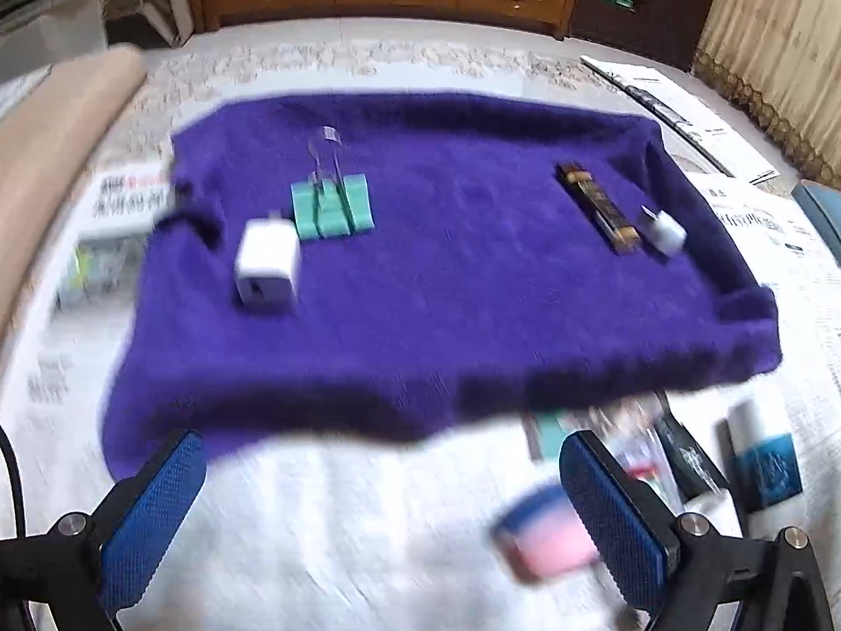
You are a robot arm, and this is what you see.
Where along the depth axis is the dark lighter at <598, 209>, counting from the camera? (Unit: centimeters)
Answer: Roughly 24.2 centimeters.
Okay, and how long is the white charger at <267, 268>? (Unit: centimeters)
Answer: Roughly 4.4 centimeters.
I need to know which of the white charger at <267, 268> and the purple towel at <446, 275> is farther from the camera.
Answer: The purple towel.
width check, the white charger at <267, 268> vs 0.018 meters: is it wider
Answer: Yep.
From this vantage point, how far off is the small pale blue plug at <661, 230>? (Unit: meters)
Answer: Roughly 0.228 meters.
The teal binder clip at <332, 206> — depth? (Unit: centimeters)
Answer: Roughly 22.0 centimeters.
